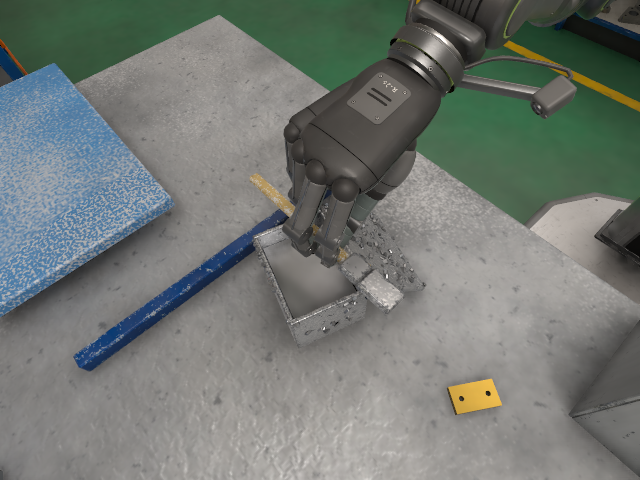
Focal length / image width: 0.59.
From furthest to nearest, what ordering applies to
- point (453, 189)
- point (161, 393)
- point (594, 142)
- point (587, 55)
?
point (587, 55) → point (594, 142) → point (453, 189) → point (161, 393)

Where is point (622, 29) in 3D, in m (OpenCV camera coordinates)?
(1.448, -1.007, 1.855)

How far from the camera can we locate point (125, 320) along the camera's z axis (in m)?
0.469

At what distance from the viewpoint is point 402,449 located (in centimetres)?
40.5

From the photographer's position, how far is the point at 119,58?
6.991 feet

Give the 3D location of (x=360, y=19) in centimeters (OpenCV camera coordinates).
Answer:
(23.2, -126.2, 221.9)

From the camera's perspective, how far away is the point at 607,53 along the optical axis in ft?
6.413

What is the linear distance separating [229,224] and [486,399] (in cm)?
39.6

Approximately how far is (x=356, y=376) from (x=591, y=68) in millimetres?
2185

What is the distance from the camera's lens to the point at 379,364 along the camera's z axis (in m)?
0.452

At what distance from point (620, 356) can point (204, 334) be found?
1.550 ft

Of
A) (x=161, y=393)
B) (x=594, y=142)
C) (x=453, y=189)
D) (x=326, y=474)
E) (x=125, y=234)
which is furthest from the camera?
(x=594, y=142)

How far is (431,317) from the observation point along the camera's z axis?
478 mm

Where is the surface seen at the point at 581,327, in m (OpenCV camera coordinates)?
(0.312, 0.105, 0.463)

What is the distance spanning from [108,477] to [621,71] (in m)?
2.476

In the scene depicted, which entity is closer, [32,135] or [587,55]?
[32,135]

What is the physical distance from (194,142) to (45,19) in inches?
100.86

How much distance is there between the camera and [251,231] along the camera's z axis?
52.8cm

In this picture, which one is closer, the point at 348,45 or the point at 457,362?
the point at 457,362

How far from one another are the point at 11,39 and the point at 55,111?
237.3cm

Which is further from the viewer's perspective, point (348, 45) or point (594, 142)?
point (348, 45)

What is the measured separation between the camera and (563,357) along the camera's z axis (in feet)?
1.463

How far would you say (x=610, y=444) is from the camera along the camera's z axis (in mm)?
386
